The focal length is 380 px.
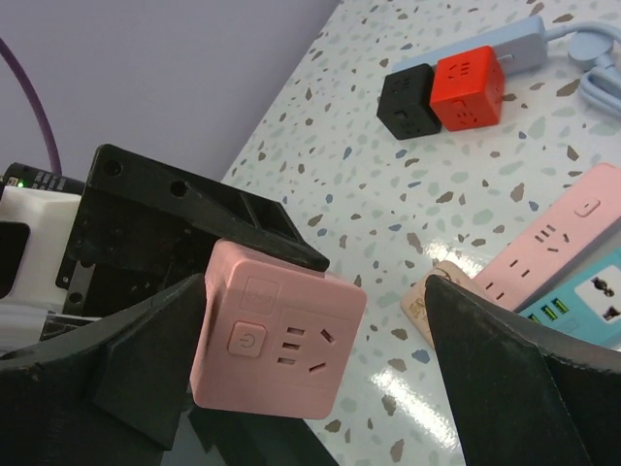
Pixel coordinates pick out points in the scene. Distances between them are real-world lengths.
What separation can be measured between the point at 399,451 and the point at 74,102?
652 mm

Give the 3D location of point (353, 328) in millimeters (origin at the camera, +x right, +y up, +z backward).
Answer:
(15, -37, -157)

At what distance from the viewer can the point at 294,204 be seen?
0.574 metres

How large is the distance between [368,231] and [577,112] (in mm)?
248

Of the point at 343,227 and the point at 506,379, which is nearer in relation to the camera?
the point at 506,379

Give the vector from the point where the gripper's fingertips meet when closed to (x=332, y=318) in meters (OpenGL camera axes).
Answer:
(0.007, -0.014, -0.004)

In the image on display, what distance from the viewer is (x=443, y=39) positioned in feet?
1.712

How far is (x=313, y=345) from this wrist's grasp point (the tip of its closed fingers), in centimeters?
2.4

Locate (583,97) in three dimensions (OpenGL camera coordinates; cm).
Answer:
(26.5, 14.1, -37.6)

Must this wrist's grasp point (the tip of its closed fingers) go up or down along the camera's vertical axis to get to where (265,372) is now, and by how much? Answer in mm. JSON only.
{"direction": "down", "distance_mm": 33}

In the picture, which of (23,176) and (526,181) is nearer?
(23,176)

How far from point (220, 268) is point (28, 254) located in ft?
0.361

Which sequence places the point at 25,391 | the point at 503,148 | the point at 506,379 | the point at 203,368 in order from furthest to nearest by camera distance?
the point at 503,148
the point at 203,368
the point at 506,379
the point at 25,391

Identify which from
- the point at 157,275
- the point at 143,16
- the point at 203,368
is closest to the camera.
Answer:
the point at 203,368

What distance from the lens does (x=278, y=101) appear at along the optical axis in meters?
0.717

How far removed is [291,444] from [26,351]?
396mm

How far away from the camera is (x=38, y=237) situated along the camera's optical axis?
0.190 meters

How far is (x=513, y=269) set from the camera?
32.3 centimetres

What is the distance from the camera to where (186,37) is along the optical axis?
2.102ft

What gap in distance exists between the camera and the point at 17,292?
187 millimetres

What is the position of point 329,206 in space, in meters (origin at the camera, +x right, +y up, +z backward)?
(0.016, 0.045, -0.530)

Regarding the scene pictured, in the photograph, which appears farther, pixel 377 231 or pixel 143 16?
pixel 143 16

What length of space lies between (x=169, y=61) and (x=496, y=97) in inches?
20.52

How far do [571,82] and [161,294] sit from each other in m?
0.448

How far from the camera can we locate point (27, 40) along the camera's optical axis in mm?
525

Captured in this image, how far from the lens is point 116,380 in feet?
0.280

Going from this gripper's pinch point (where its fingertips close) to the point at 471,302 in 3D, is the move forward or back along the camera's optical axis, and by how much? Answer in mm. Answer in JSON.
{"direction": "back", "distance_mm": 38}
